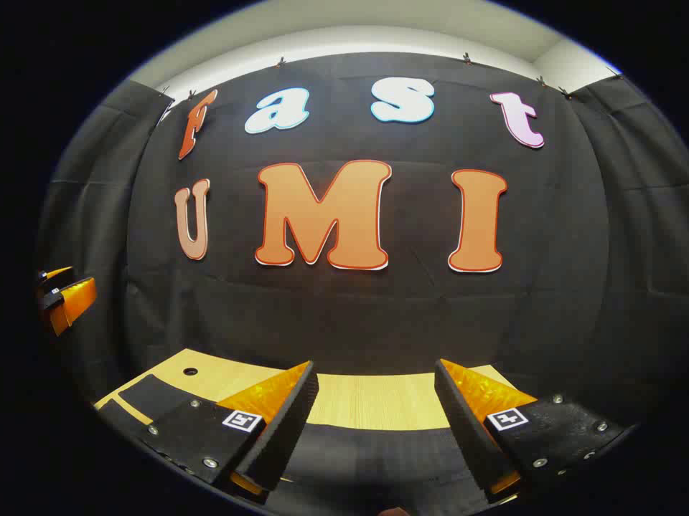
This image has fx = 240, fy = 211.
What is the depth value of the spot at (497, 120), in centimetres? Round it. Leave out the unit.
48
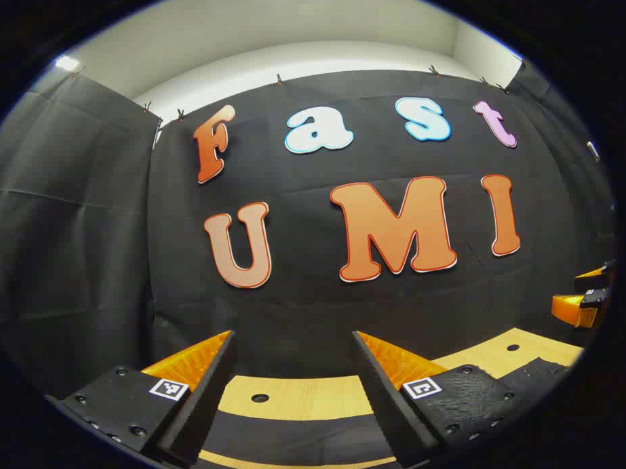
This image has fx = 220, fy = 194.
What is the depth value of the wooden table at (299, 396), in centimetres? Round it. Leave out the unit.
47
